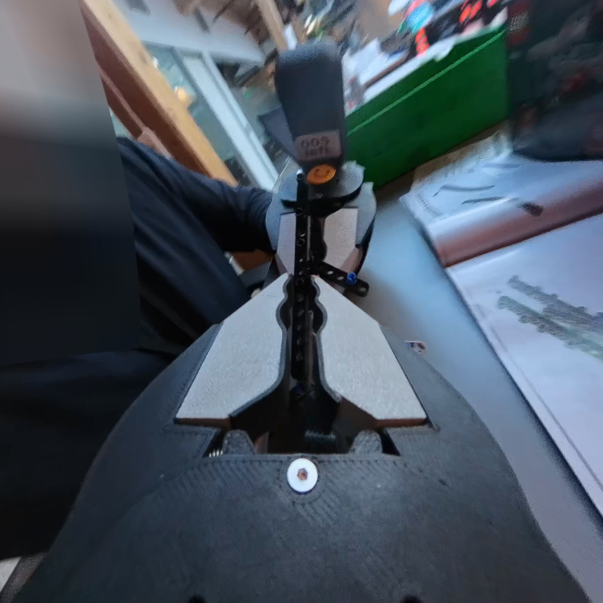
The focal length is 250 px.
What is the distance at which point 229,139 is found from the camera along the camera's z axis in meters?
4.28

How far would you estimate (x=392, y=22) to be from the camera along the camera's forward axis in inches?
170.37

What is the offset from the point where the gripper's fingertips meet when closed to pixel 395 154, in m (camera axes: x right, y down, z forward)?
(0.151, -0.222, 0.252)

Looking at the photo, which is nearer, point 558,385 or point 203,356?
point 203,356

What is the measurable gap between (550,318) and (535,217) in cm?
9.4

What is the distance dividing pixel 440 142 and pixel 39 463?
1.981 feet

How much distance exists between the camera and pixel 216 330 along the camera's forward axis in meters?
0.09

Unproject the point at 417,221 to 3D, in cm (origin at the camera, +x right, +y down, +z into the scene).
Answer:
(13.6, -9.3, 29.6)

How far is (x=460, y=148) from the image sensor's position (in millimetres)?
389

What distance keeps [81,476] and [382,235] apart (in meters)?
0.40

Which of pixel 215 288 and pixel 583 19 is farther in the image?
pixel 215 288

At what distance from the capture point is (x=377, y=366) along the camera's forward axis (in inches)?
3.10

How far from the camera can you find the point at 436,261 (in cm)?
24.7

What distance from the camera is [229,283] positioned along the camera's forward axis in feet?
1.34

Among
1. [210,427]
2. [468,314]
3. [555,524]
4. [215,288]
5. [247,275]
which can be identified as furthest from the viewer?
[247,275]

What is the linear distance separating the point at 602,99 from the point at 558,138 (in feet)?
0.17

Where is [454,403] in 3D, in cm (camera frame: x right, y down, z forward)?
(4.1, 2.8, 6.8)

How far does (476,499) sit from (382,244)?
29.6cm

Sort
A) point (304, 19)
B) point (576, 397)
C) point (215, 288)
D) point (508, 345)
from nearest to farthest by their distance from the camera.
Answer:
point (576, 397) → point (508, 345) → point (215, 288) → point (304, 19)

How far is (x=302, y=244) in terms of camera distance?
14.8 cm

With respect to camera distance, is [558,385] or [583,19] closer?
[558,385]

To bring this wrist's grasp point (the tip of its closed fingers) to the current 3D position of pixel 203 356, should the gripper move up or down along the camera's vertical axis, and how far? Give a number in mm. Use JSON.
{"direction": "down", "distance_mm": 32}

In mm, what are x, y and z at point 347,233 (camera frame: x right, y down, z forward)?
(34, -51, 189)

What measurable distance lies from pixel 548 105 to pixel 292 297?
30.6cm

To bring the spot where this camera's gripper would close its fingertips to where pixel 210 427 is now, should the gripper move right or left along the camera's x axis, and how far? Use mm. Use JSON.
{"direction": "left", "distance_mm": 22}

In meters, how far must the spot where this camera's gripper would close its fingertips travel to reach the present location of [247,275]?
0.54

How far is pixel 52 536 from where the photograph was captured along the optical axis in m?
0.21
